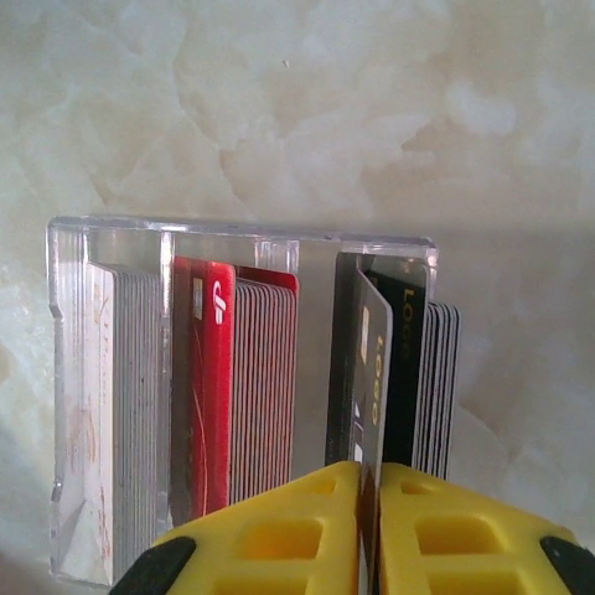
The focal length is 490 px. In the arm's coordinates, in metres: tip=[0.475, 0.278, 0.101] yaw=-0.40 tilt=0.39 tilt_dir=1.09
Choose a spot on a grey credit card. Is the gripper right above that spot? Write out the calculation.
Grey credit card: pixel (371, 347)
Spot straight below the gripper: (359, 383)
Error right in the picture ~ 0.001 m
Error up in the picture ~ 0.026 m
Picture right, in the arm's axes = (cos(yaw), sin(yaw)) = (cos(-0.40), sin(-0.40)) = (0.921, -0.389)
Picture up, in the arm's axes = (-sin(yaw), cos(yaw)) = (0.389, 0.921)
Move = error right * picture right + error up * picture up = 0.001 * (0.921, -0.389) + 0.026 * (0.389, 0.921) = (0.011, 0.024) m
Goal = tip + move = (0.475, 0.278) + (0.011, 0.024) = (0.486, 0.302) m
Length of the move = sqrt(0.011**2 + 0.024**2) = 0.026 m
Lined up (within 0.02 m)? 0.026 >= 0.02, so no
